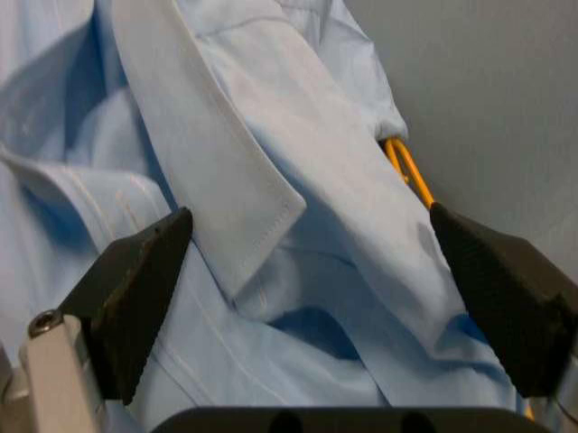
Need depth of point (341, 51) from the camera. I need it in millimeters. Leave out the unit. 430
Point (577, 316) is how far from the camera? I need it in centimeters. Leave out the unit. 6.7
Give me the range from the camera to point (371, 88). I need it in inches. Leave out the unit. 17.3
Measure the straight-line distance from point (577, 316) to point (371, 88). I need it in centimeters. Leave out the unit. 41.1
